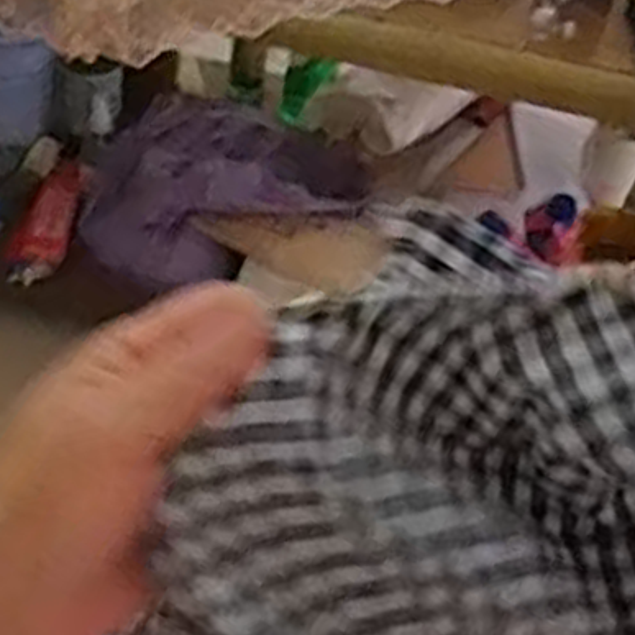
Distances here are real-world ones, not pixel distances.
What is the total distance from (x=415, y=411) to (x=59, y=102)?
1.08 metres

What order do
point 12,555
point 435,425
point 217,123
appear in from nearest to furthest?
point 12,555 → point 435,425 → point 217,123

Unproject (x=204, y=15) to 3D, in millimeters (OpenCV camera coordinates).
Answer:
(-89, -236, 916)

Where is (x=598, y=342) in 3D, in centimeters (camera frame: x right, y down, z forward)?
(7.2, 0.6, 30.3)

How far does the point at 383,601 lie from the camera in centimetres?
32.9

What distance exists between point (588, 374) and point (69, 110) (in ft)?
3.67

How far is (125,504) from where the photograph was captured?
1.017 ft

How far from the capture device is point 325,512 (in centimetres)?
32.1

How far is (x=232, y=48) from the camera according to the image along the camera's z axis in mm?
1512

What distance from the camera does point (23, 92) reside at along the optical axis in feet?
4.42

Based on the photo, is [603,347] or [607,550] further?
[607,550]

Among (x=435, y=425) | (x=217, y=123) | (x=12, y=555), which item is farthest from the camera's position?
(x=217, y=123)

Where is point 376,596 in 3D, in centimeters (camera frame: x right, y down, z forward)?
(1.6, 7.8, 32.8)

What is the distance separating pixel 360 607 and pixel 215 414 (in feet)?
0.23

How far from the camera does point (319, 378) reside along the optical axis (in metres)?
0.32

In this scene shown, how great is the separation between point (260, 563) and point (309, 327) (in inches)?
2.59

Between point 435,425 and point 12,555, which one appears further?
point 435,425

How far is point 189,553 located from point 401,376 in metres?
0.08

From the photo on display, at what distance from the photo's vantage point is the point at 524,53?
938 millimetres

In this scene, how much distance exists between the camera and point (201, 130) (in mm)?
1321

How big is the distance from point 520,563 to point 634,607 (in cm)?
5.8

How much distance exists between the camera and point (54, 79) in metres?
1.34
